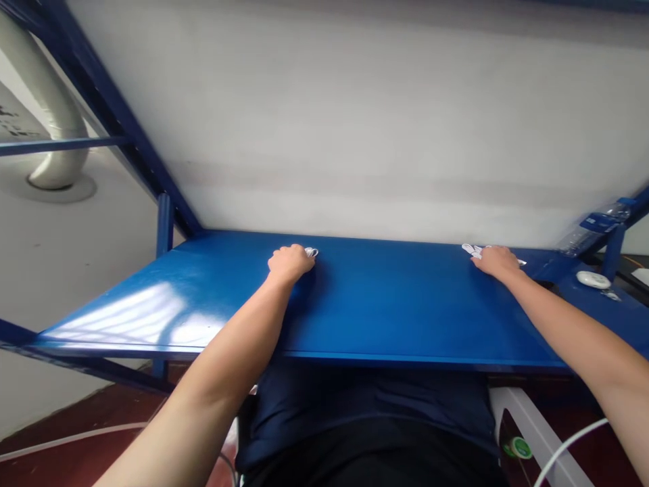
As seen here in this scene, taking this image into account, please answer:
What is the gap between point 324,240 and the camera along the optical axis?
64.7 centimetres

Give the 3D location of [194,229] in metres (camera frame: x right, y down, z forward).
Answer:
(-0.356, -0.051, 0.713)

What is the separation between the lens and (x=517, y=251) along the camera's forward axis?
1.800 ft

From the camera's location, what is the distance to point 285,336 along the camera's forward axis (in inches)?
16.79

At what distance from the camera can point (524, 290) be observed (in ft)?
1.07

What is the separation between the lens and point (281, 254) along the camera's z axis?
19.29 inches

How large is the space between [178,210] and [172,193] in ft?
0.19

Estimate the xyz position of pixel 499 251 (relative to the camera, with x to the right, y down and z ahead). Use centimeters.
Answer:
(38.8, 2.4, 41.4)

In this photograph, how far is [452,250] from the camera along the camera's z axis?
0.54m

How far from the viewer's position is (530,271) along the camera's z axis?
0.57 meters

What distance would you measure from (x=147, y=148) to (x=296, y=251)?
0.44m

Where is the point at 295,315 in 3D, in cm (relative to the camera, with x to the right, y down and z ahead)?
(-5.2, 18.7, 45.0)

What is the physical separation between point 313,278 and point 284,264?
111 millimetres

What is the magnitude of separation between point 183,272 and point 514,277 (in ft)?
2.33

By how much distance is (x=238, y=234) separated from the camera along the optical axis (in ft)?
2.36

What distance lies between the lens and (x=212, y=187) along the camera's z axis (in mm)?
595
